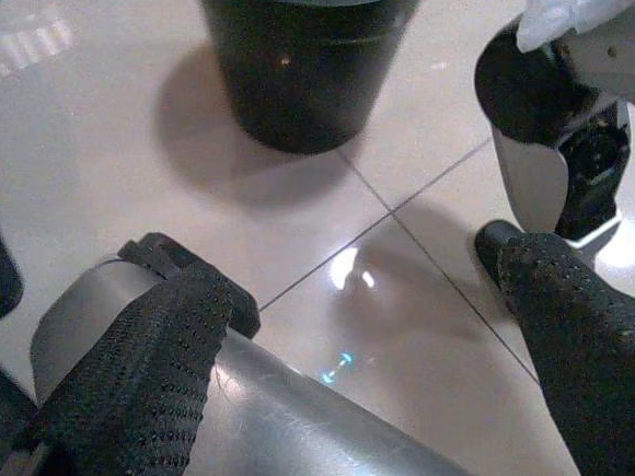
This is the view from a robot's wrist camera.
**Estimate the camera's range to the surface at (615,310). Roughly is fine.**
7 centimetres

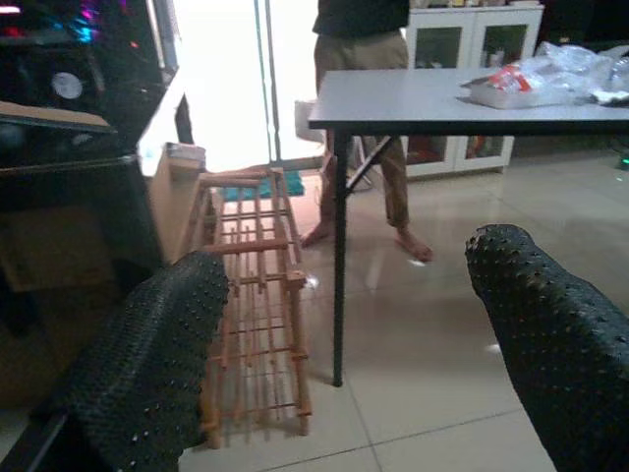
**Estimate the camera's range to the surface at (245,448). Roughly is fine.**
89 centimetres

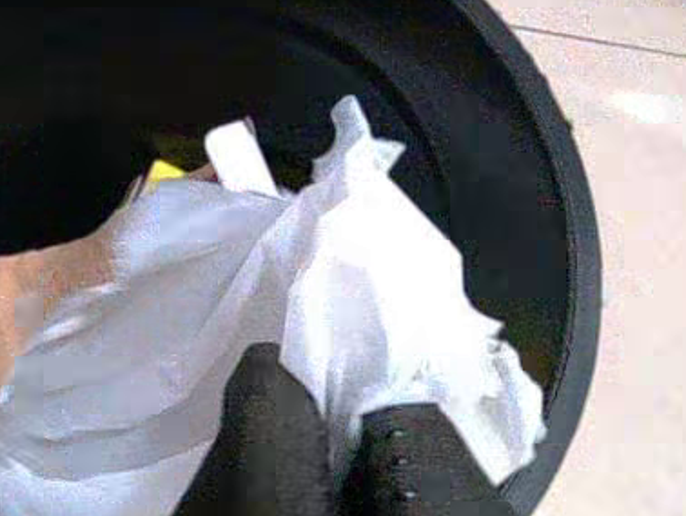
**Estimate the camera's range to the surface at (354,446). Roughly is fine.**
8 centimetres

